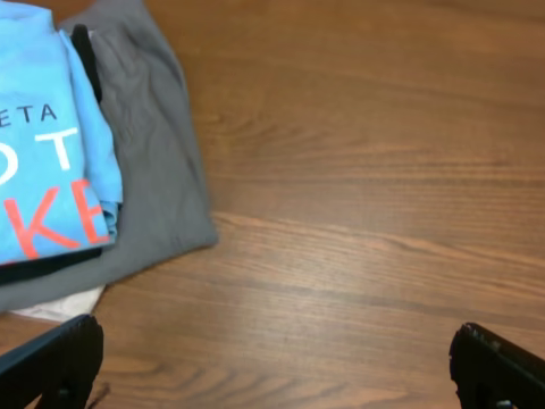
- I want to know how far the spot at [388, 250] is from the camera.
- around 16.3 inches
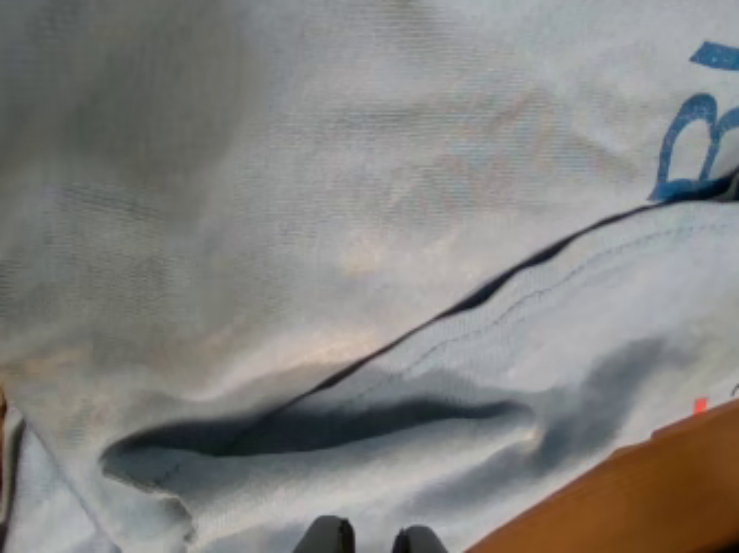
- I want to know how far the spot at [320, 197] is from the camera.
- around 5.5 inches
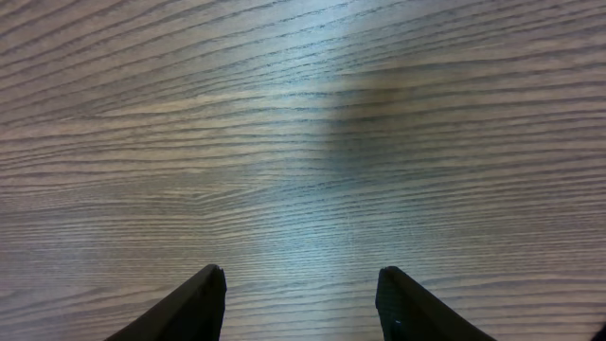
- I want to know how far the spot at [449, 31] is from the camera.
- around 6.8 inches
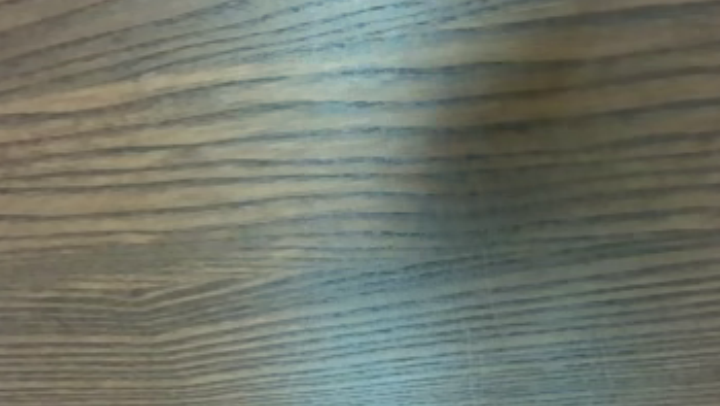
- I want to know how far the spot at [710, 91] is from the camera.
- around 7.3 inches
